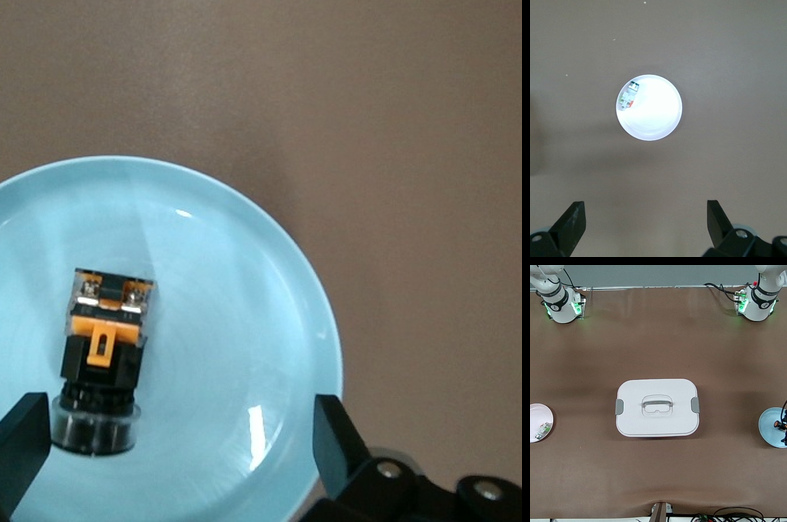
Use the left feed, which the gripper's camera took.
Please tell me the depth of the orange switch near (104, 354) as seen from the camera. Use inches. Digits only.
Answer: 6.4
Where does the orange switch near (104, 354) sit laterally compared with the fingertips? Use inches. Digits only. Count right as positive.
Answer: -1.1
